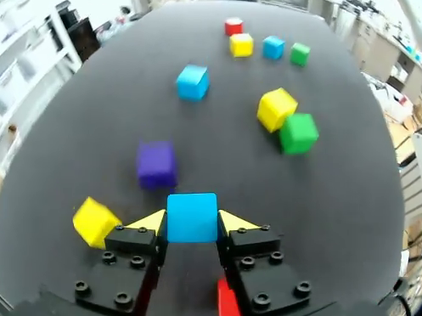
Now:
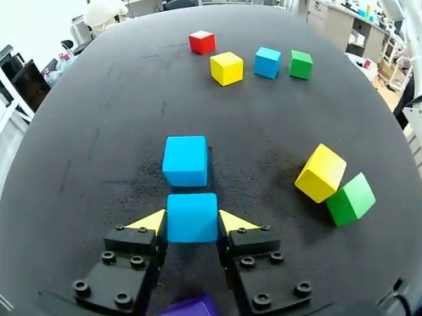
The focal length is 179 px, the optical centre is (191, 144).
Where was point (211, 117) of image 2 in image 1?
[218, 70]
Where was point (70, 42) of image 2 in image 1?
[128, 9]
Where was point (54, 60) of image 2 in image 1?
[109, 23]
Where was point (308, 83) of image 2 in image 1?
[304, 70]
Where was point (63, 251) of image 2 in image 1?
[91, 127]
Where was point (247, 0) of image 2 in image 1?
[303, 8]
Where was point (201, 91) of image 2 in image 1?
[219, 56]
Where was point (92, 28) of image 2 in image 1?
[151, 1]
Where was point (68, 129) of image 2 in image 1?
[121, 63]
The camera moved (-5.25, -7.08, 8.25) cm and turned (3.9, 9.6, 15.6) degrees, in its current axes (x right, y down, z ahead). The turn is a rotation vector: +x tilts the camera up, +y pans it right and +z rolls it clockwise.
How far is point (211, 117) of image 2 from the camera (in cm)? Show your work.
Match in image 1: (218, 70)
Lens distortion: too large to triangulate
Estimated depth: about 18.7 cm
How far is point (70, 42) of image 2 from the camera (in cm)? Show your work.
Match in image 1: (128, 9)
Lens distortion: too large to triangulate
Estimated depth: about 146.1 cm
